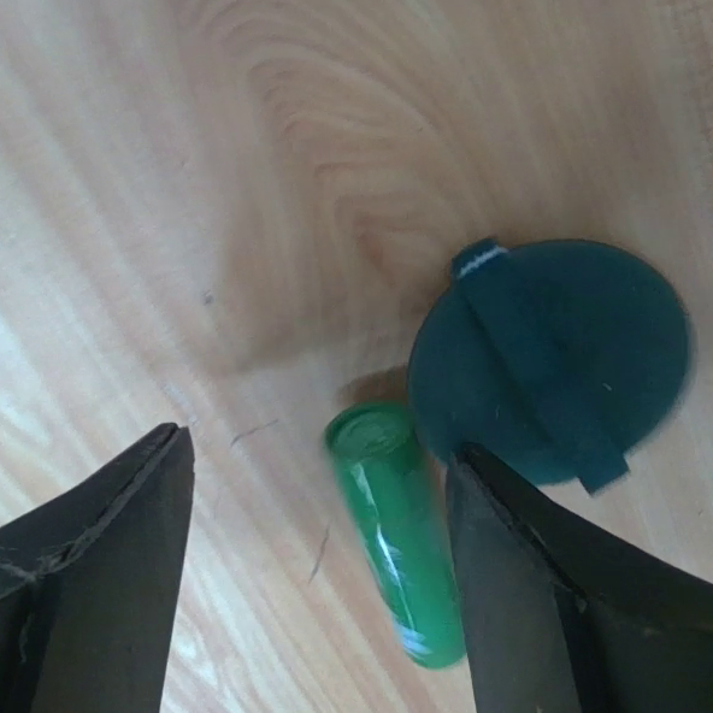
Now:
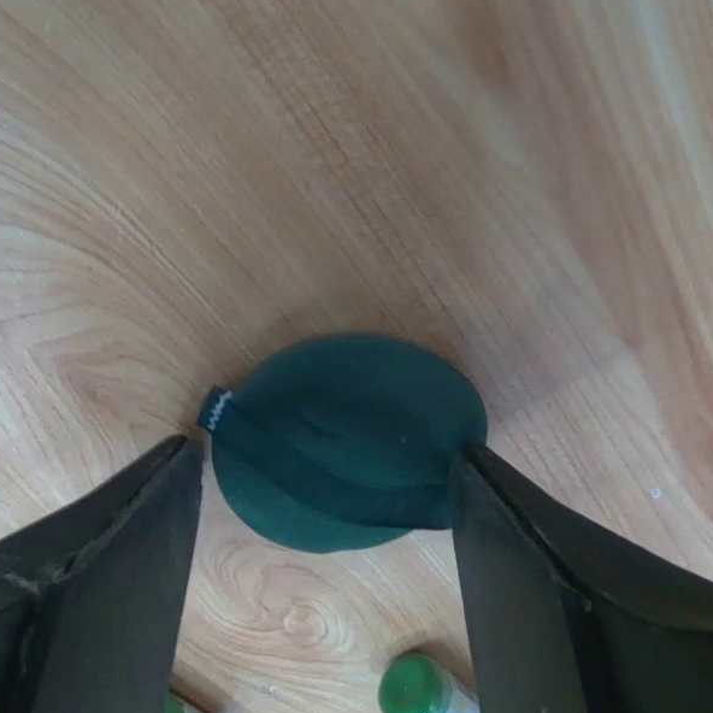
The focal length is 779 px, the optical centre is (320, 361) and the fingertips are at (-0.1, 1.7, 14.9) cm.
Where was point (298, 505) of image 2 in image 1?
[504, 406]
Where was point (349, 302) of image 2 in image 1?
[658, 218]
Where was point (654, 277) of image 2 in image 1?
out of view
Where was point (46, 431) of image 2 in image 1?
[321, 287]
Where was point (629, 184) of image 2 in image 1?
out of view
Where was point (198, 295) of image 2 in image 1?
[511, 176]
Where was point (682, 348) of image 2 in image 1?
out of view
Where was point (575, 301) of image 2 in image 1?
out of view
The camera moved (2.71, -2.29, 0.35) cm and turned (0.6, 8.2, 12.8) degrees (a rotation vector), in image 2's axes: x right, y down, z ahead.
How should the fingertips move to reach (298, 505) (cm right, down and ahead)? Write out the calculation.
Match in image 1: (504, 406)
Lens distortion: small
With the camera's turn undone = (504, 406) rotated by (-0.6, -8.2, -12.8) degrees = (396, 384)
Disparity in y = 384 − 505 = -121 px
Pixels from centre = 384 − 361 = 23 px
Depth = (focal length × move down − pixels from centre × move ahead) / disparity = (779 × (-2.29) − 23 × 0.35) / (-121) = (-1783.91 − 8.05) / (-121) = -1791.96 / (-121) = 14.8 cm
Right of the camera = (x − centre x) × depth / focal length = (298 − 320) × 14.8 / 779 = -0.4 cm
Down from the camera = (y − centre y) × depth / focal length = (505 − 361) × 14.8 / 779 = 2.7 cm
Offset = (right, down, depth) − fingertips = (-0.4, 2.7, 14.8) − (-0.1, 1.7, 14.9) = (-0.3, 1.0, -0.1) cm
Between the fingers? yes
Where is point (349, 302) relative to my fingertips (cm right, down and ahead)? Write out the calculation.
Match in image 1: (658, 218)
Lens distortion: small
With the camera's turn undone = (658, 218) rotated by (-0.6, -8.2, -12.8) degrees = (496, 177)
Disparity in x = 496 − 349 = 147 px
Pixels from centre = 496 − 320 = 176 px
Depth = (focal length × move right − pixels from centre × move ahead) / disparity = (779 × 2.71 − 176 × 0.35) / 147 = (2111.09 − 61.6) / 147 = 2049.49 / 147 = 13.9 cm
Right of the camera = (x − centre x) × depth / focal length = (349 − 320) × 13.9 / 779 = 0.5 cm
Down from the camera = (y − centre y) × depth / focal length = (302 − 361) × 13.9 / 779 = -1.1 cm
Offset = (right, down, depth) − fingertips = (0.5, -1.1, 13.9) − (-0.1, 1.7, 14.9) = (0.6, -2.8, -1.0) cm
Between the fingers? no
